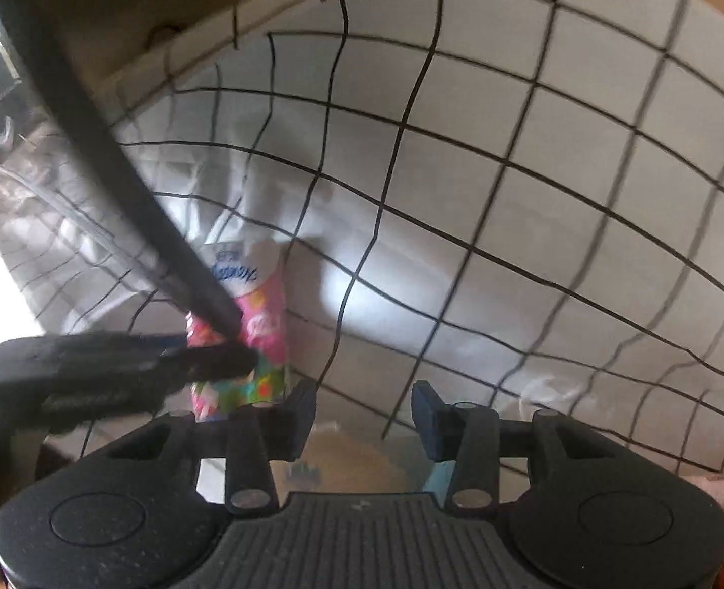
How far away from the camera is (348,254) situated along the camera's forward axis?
19.6 centimetres

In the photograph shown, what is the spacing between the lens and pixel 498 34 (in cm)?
12.4

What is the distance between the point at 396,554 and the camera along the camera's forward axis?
4.4 centimetres

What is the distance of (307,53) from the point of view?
173 mm

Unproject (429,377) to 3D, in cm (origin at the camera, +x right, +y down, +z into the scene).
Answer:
(3.7, 4.5, 19.8)

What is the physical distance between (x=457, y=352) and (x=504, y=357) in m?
0.03

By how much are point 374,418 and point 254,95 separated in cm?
20.8

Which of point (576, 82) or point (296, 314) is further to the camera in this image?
point (296, 314)

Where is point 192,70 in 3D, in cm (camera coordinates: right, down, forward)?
(-8.9, -11.8, 15.7)

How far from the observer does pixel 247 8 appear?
14.0 cm

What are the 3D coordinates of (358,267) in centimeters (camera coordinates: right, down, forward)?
(-0.2, -1.4, 19.4)

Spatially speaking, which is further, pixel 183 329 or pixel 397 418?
pixel 183 329

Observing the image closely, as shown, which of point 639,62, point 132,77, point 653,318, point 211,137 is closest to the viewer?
point 639,62

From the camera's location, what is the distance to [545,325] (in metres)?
0.16

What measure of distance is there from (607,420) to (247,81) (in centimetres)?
30.1

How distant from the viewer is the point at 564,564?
37 millimetres

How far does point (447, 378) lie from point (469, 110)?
135 millimetres

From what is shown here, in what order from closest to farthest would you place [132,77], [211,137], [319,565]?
[319,565], [132,77], [211,137]

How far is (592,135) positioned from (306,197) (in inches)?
5.87

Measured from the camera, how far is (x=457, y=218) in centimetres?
16.2

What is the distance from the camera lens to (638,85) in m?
0.10

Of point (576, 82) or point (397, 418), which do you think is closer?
point (576, 82)

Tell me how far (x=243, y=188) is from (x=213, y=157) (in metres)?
0.04
